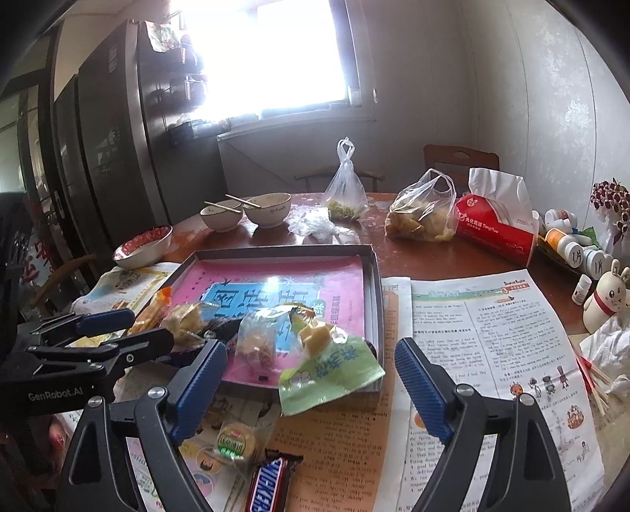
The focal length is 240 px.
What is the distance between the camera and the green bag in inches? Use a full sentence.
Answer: The range from the camera to the green bag is 6.7 inches.
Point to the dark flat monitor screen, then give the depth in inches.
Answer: I can't see the dark flat monitor screen here.
